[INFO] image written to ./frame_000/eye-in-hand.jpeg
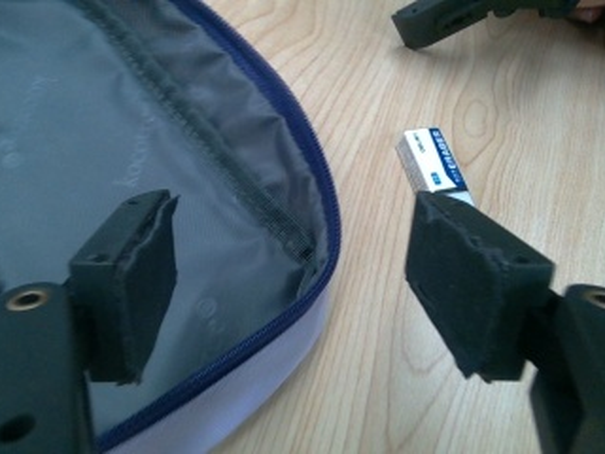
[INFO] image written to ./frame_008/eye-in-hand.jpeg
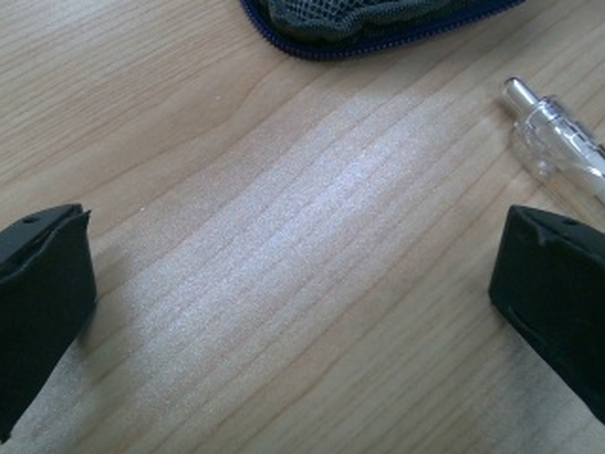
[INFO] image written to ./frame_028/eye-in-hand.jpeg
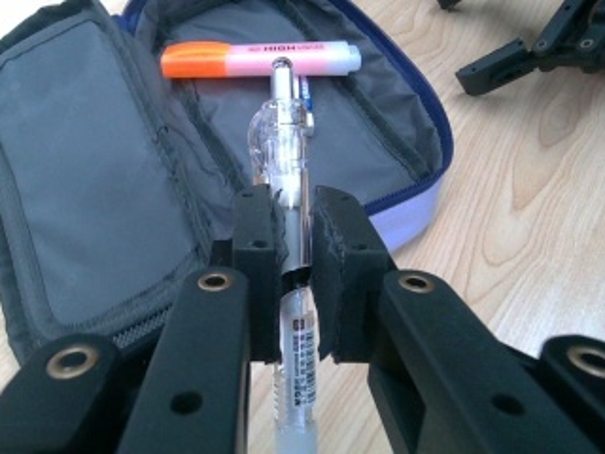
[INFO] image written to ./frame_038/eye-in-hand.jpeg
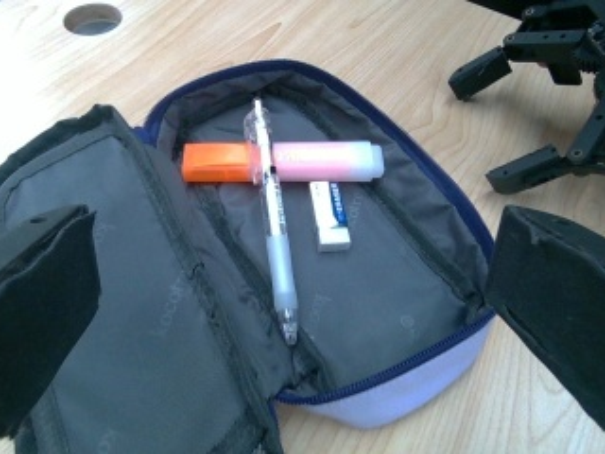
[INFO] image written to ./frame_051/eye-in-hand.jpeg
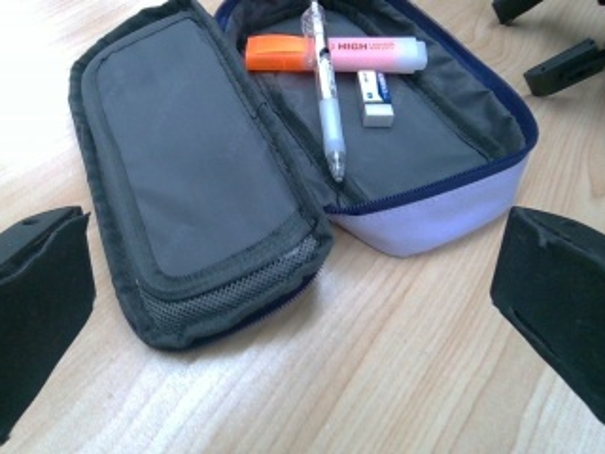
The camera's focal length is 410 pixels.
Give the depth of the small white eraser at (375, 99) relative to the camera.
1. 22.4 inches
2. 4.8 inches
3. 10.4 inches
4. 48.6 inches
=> 3
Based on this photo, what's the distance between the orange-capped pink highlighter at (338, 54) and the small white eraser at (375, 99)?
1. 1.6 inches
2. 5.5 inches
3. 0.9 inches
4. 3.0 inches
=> 1
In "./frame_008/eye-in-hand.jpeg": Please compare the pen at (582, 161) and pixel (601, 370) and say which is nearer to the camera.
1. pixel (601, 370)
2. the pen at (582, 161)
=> 1
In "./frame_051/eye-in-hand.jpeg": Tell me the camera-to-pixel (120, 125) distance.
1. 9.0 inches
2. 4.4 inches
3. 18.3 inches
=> 1
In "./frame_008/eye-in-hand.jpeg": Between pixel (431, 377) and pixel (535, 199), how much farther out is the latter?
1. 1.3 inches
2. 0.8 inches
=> 2
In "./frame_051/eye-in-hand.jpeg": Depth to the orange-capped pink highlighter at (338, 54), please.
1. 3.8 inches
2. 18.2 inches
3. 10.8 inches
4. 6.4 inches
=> 3
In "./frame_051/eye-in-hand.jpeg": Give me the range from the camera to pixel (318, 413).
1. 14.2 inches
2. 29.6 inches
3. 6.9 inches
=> 3
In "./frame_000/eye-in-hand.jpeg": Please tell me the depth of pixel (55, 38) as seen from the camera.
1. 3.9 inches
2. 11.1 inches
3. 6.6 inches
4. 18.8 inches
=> 3
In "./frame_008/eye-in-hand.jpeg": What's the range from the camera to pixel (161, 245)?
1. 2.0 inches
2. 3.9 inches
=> 2
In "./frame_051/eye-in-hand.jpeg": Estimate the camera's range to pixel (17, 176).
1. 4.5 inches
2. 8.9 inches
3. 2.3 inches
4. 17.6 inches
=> 2
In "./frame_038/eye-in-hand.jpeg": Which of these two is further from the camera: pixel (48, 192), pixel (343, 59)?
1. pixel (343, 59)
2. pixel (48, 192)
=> 1
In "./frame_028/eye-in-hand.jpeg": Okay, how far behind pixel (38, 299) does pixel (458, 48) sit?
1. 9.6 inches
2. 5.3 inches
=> 2
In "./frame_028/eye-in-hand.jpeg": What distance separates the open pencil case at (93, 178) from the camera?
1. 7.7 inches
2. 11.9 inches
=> 1
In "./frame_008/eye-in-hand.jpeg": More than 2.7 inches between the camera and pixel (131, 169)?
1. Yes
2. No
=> 1
